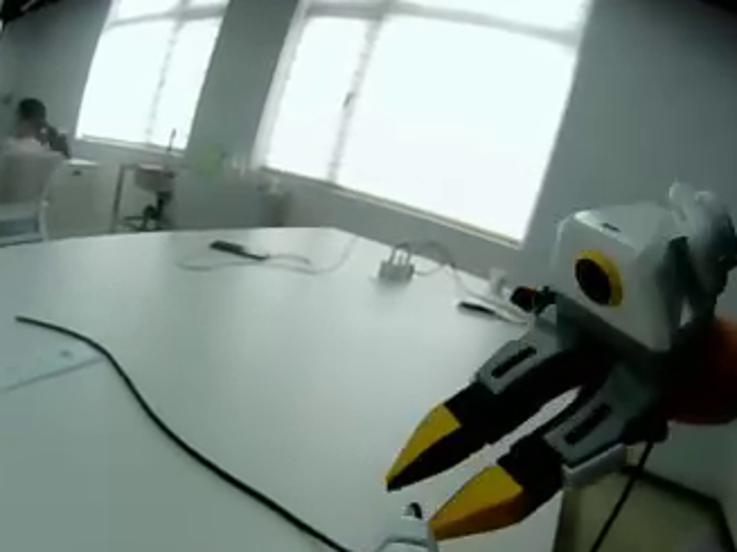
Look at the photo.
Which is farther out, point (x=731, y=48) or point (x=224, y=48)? point (x=224, y=48)
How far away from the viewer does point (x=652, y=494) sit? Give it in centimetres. 203
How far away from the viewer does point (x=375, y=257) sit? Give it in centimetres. 177
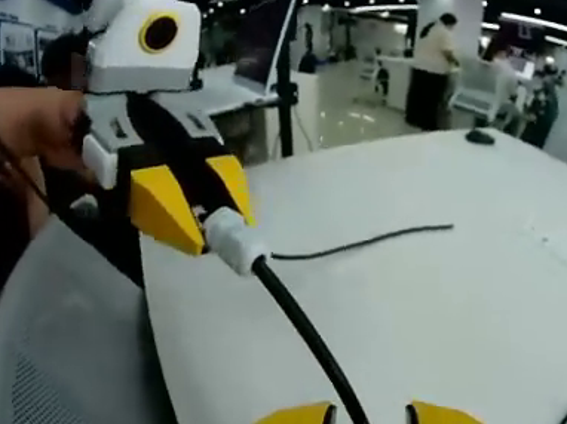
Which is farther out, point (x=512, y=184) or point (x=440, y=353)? point (x=512, y=184)
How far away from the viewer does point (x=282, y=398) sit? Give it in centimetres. 26
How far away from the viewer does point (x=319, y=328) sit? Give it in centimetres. 32
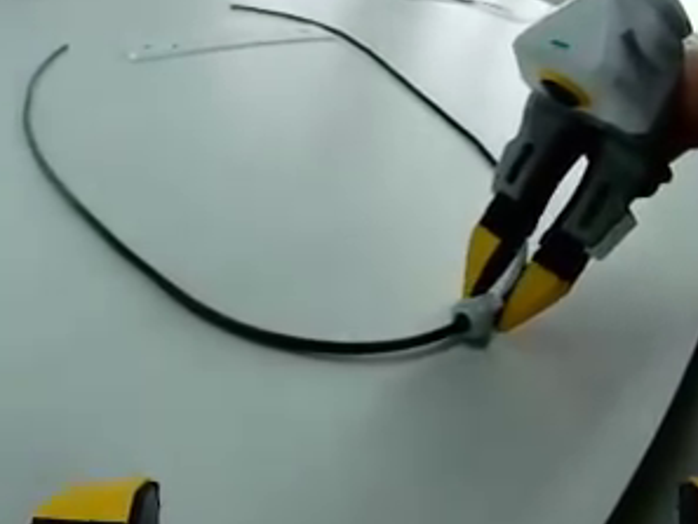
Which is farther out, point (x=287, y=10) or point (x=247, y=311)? point (x=287, y=10)
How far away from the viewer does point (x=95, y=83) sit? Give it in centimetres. 43
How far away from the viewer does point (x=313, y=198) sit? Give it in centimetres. 35
